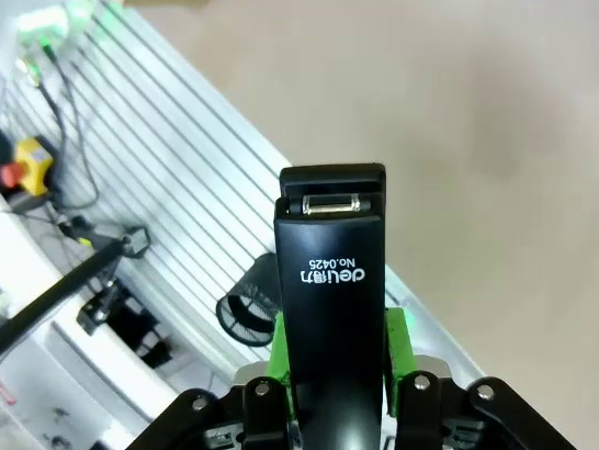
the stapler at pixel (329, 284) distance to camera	0.101 m
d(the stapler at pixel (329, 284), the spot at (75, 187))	0.675 m
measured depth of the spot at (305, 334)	0.106 m
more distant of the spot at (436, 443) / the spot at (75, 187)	the spot at (75, 187)
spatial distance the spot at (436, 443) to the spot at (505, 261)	0.227 m
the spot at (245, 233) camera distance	0.526 m
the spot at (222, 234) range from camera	0.542 m
